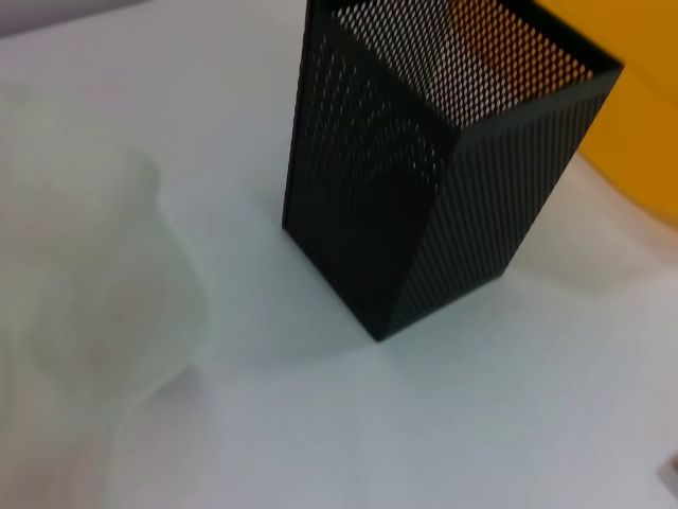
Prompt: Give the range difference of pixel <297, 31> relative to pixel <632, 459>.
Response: ~0.141 m.

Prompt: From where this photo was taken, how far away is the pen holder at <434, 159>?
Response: ~0.181 m.

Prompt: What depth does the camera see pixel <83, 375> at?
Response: ~0.222 m.

